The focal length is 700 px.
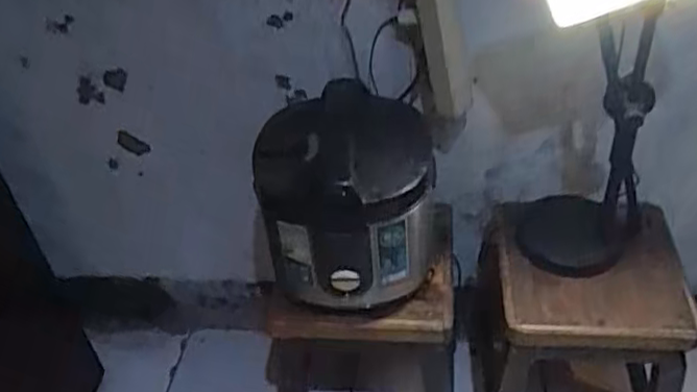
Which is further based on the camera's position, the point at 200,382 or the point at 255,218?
the point at 200,382

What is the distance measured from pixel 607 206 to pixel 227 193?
691 millimetres

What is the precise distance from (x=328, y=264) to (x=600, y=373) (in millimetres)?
699

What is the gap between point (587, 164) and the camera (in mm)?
1257

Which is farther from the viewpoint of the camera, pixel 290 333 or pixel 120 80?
pixel 120 80

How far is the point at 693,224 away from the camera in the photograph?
140.1 centimetres

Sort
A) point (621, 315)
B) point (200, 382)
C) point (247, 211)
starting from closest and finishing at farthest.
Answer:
point (621, 315)
point (247, 211)
point (200, 382)

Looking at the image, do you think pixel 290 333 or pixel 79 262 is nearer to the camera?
pixel 290 333

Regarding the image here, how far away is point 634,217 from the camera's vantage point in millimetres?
1129

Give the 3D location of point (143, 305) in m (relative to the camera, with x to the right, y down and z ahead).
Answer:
(-0.506, 0.271, 1.717)

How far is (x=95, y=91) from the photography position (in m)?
1.371

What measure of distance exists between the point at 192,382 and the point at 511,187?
81.8 centimetres

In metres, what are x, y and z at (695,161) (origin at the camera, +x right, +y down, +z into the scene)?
(0.650, -0.066, 1.305)

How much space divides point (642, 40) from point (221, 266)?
3.206 ft

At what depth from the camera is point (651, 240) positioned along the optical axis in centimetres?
110.1

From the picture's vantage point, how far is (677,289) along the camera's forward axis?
1066 millimetres

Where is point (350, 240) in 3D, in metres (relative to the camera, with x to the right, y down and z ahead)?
(0.002, 0.062, 0.971)

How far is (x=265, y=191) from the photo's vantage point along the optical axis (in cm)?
114.4

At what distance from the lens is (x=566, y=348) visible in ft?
3.517

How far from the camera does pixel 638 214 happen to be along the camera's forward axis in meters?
1.119

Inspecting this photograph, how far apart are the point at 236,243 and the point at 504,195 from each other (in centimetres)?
53.9

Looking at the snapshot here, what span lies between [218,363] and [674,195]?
1.027 metres

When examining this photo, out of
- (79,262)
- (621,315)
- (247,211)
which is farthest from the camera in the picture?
(79,262)
